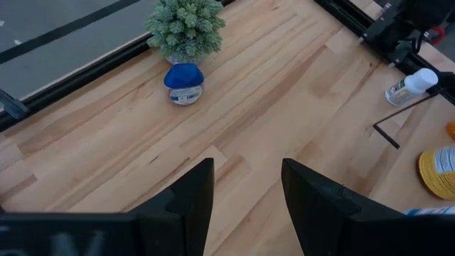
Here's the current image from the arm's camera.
1. Quick check: fingertips to the blue-capped bottle at (183, 78), along the approach axis, how far? Use inches.
11.8 inches
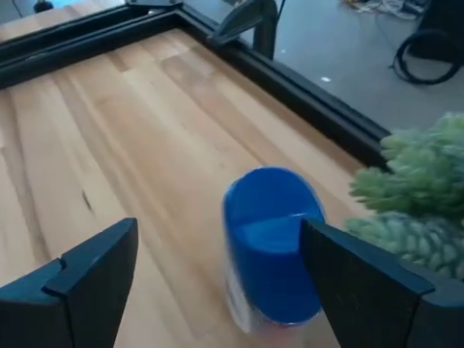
2. Quick check: fingertips to the plant at (434, 198), along the approach axis, how far? Use inches.
0.4 inches
